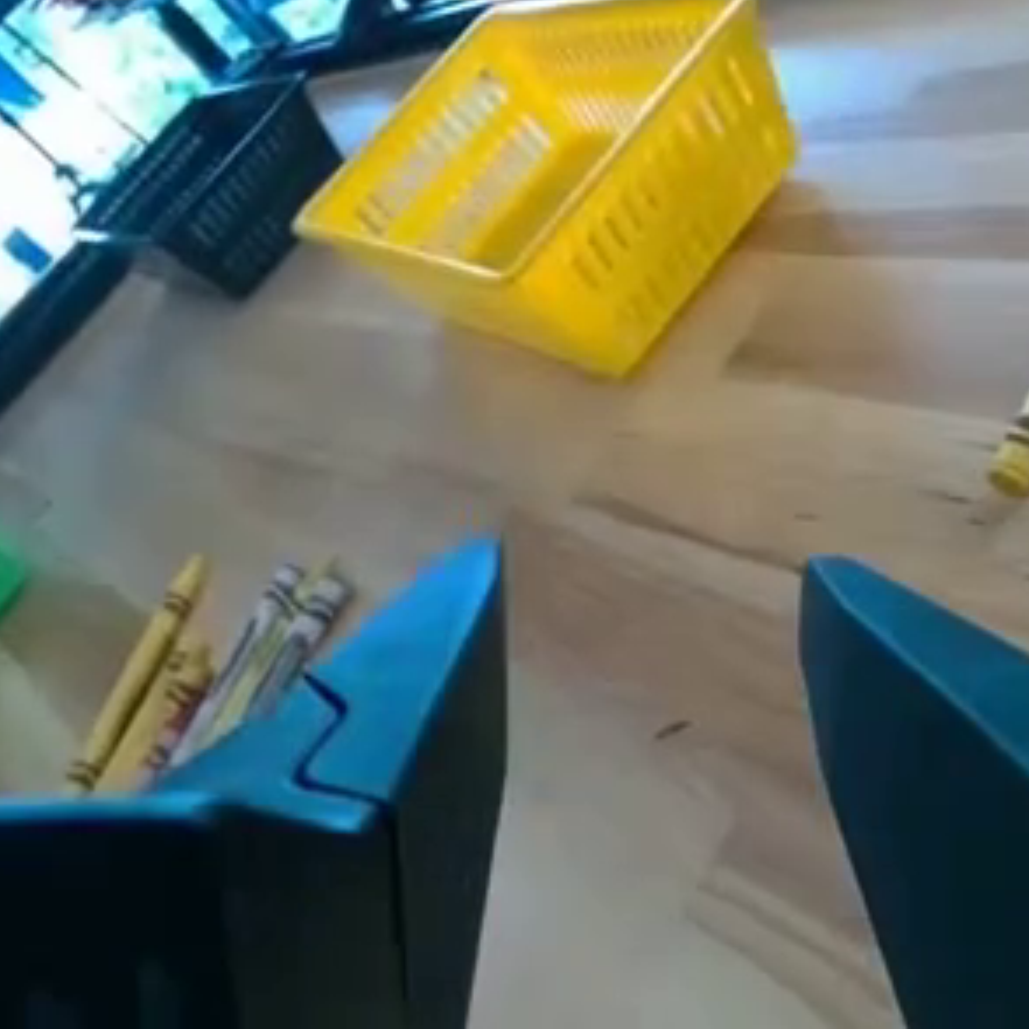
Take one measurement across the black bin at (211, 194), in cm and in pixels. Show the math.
Actual size ≈ 9.5 cm
Opposite edges: (170, 251), (308, 103)
Apparent size = √((308 − 170)² + (251 − 103)²) = 202 px
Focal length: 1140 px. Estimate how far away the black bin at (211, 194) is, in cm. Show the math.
Depth = focal length × actual size ÷ apparent size = 1140 × 9.5 ÷ 202 = 53.6 cm
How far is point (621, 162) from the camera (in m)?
0.29
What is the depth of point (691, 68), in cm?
29.3
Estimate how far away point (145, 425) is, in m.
0.52
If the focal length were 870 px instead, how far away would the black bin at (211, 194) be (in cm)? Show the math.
Depth = focal length × actual size ÷ apparent size = 870 × 9.5 ÷ 202 = 40.9 cm
